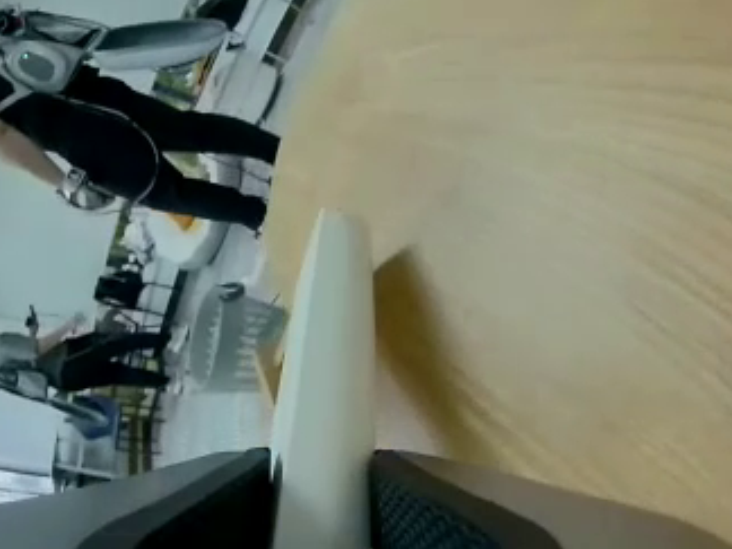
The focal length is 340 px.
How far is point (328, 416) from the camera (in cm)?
10.0
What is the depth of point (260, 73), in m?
1.897
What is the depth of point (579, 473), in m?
0.084
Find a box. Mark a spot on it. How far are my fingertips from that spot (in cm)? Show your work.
Where the fingertips would meet: at (296, 445), depth ≈ 10.7 cm
Box: at (319, 405), depth ≈ 10.1 cm
Ahead = object depth - fingertip depth = 10.1 - 10.7 = -0.6 cm
Right of the fingertips ≈ 0.8 cm
Down from the fingertips ≈ -1.6 cm
Distance = sqrt(ahead^2 + right^2 + down^2) = sqrt((-0.6)^2 + 0.8^2 + (-1.6)^2) = 1.9 cm
